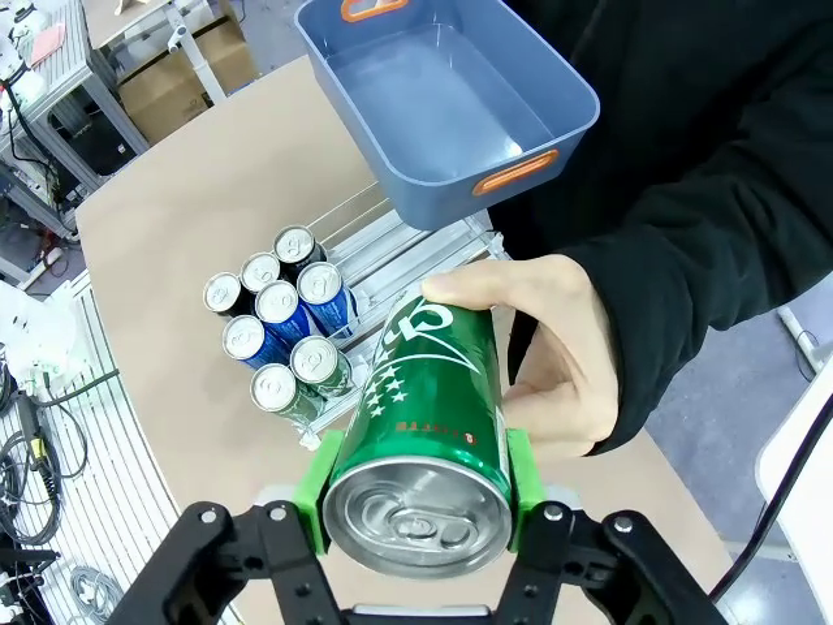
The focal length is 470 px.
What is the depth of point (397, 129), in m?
0.43
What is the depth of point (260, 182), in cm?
74.0
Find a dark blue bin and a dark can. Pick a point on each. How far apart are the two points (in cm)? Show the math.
Dark blue bin: at (461, 107), depth ≈ 44.8 cm
Dark can: at (300, 250), depth ≈ 55.0 cm
Difference in the image plane ≈ 23.0 cm
Depth difference = 55.0 - 44.8 = 10.2 cm
Total distance = √(difference in the image plane² + depth difference²) = √(23.0² + 10.2²) = 25.2 cm
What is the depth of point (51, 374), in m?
0.77
